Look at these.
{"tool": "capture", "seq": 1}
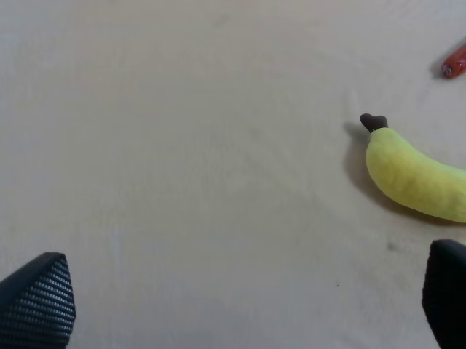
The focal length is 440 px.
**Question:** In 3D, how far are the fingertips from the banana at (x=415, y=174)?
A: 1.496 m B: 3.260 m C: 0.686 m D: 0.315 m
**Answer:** D

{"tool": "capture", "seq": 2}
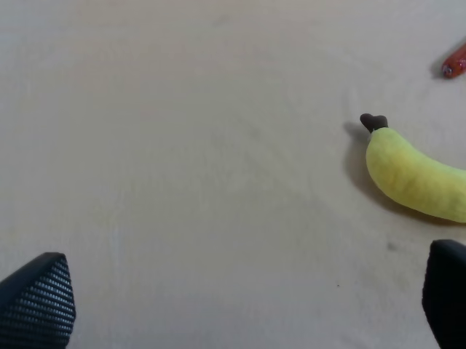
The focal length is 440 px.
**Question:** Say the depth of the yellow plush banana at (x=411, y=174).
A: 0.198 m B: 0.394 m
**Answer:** B

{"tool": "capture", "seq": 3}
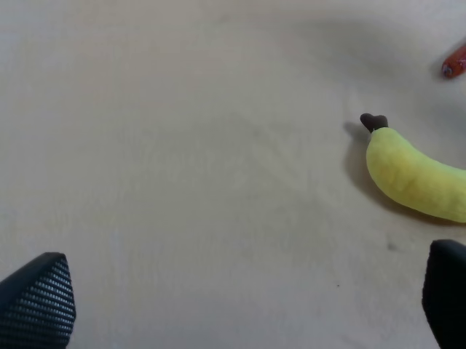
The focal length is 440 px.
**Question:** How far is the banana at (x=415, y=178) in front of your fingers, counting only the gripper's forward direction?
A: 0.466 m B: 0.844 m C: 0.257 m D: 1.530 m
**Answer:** C

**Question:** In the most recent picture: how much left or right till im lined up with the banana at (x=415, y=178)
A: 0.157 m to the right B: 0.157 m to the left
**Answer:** A

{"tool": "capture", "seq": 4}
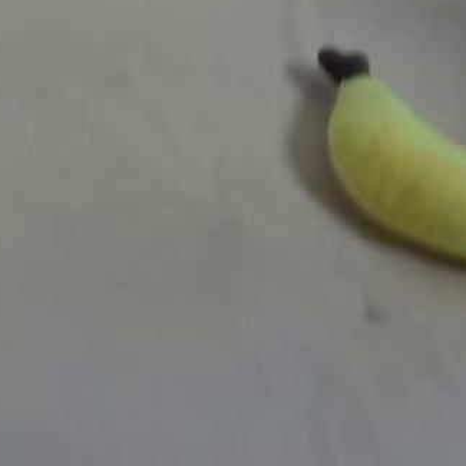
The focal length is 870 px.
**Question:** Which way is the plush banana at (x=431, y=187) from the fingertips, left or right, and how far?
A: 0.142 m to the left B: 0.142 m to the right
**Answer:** B

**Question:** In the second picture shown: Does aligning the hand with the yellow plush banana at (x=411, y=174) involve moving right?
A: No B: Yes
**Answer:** B

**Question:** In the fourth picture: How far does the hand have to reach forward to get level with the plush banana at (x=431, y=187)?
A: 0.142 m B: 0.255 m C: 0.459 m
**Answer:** B

